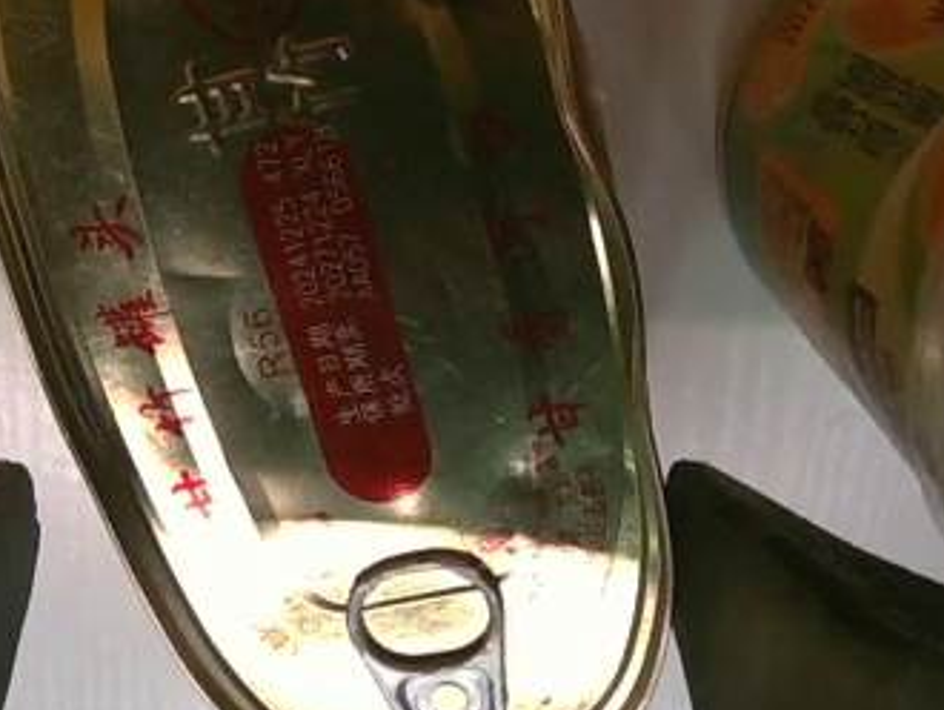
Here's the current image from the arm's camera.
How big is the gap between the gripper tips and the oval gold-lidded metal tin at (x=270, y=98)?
around 52 mm

